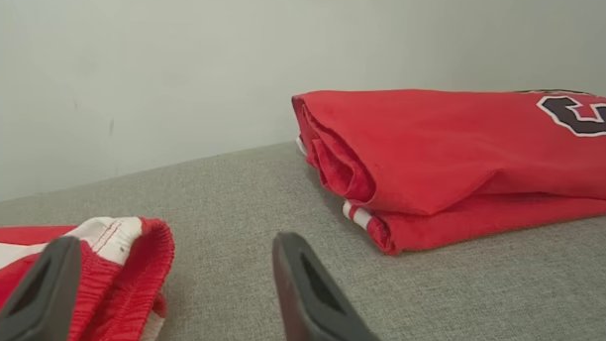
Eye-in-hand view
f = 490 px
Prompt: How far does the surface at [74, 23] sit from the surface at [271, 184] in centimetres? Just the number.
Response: 29.4

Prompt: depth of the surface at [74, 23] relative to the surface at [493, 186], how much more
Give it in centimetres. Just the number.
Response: 20.1

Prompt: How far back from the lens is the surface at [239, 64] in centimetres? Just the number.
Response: 53.7

